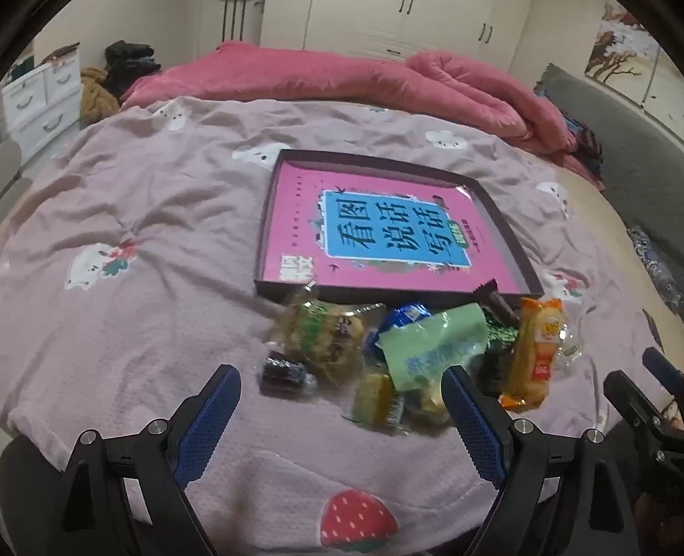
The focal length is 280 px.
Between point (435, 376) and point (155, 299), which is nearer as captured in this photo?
point (435, 376)

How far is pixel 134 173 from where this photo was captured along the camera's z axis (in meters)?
0.292

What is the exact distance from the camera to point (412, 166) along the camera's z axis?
37.5 centimetres

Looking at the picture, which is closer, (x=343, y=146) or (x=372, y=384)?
(x=372, y=384)

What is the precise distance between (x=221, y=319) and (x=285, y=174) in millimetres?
218

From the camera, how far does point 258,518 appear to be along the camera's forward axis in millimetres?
127

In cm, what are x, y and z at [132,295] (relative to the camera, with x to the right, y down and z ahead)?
(-18.7, 1.3, 19.8)

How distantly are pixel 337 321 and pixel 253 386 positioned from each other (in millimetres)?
77

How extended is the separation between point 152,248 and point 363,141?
366 millimetres

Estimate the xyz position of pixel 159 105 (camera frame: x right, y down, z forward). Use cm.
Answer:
(-37.8, -36.4, 40.3)

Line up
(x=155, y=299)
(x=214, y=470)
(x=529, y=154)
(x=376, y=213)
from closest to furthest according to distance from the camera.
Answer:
(x=214, y=470) < (x=155, y=299) < (x=376, y=213) < (x=529, y=154)

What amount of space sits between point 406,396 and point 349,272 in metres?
0.130

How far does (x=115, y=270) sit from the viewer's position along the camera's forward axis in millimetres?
209

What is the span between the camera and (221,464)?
0.143 meters

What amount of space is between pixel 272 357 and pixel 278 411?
1.54 inches

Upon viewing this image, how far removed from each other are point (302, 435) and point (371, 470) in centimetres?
5.5

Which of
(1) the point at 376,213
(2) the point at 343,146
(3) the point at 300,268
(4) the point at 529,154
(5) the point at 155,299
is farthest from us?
(4) the point at 529,154

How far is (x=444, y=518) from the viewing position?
0.139 m

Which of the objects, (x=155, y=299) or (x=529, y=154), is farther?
(x=529, y=154)

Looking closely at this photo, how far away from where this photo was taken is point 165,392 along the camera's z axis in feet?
0.529

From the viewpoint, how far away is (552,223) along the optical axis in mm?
392

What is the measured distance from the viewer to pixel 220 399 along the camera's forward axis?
0.281 ft

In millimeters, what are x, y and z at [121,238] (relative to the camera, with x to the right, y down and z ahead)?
(-254, -49, 245)
